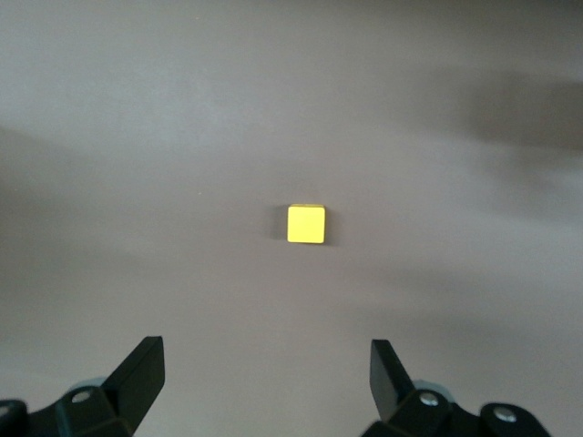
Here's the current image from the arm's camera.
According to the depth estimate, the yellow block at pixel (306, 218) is 0.49 m from the camera.
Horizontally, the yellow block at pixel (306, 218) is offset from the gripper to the right.
